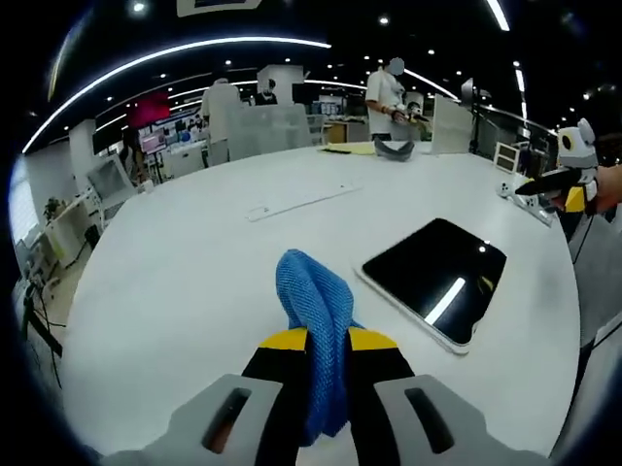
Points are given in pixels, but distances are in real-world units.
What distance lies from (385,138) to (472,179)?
3.321 ft

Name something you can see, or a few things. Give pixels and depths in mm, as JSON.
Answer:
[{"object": "blue cleaning cloth", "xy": [313, 301], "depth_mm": 116}, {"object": "white table", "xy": [175, 282], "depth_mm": 232}]

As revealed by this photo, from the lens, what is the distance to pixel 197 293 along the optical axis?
0.218 m

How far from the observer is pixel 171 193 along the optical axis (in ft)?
1.791

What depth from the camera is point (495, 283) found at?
0.204 meters

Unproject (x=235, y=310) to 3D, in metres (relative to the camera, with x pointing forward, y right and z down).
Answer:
(0.203, -0.095, 0.080)

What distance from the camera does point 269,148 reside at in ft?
3.081

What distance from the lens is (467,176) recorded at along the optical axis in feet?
2.146

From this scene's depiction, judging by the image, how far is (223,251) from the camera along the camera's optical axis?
0.288 meters

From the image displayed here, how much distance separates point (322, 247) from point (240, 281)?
12.3cm

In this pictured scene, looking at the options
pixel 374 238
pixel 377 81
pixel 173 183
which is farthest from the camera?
pixel 377 81

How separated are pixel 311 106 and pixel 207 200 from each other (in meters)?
3.892

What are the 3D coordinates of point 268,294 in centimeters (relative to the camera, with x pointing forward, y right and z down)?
(22.2, -6.1, 6.5)

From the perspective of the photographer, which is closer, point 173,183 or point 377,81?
point 173,183

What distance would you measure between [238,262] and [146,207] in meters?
0.516

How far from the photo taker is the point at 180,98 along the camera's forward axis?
13.212ft

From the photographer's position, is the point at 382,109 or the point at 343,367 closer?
the point at 343,367

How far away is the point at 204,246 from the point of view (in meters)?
0.301
